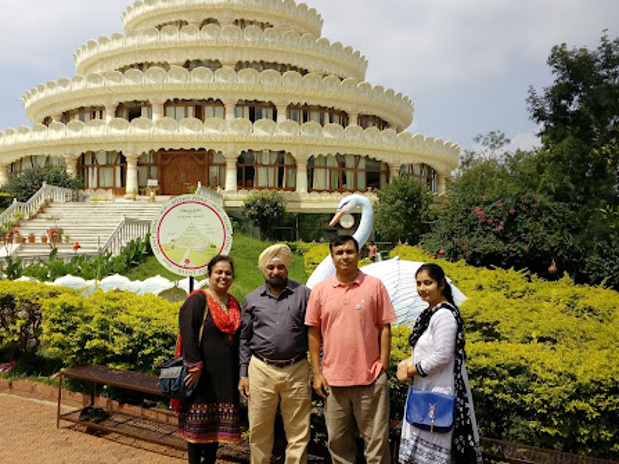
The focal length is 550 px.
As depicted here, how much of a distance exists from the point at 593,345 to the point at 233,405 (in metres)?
4.14

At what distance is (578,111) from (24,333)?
3422 cm

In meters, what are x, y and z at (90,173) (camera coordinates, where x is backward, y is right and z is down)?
(-31.23, -12.71, -3.38)

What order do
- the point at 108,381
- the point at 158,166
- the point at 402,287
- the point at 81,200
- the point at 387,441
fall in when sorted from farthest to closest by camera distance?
the point at 158,166 > the point at 81,200 > the point at 402,287 > the point at 108,381 > the point at 387,441

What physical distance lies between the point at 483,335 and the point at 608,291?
418 centimetres

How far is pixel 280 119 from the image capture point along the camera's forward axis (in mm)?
30576

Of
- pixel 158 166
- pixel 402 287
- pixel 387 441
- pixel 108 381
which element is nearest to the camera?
pixel 387 441

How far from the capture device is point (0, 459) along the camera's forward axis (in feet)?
17.1

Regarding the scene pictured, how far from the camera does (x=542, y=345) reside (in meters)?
6.08

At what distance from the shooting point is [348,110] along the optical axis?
33.6 m

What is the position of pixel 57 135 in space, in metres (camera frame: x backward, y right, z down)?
(-30.02, -14.11, -5.43)

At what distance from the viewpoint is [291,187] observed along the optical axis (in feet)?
102

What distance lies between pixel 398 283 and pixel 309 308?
311cm

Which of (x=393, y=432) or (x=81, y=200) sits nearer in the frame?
(x=393, y=432)

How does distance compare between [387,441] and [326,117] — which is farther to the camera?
[326,117]

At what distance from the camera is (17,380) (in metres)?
7.48

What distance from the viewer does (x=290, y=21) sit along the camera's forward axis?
1412 inches

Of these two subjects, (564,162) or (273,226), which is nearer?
(273,226)

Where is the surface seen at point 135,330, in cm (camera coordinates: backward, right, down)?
(-654, -212, 119)

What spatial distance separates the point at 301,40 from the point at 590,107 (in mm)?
17233

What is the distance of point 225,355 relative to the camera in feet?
15.8

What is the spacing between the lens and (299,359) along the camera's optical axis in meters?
4.58

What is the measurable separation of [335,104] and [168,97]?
9.78 metres
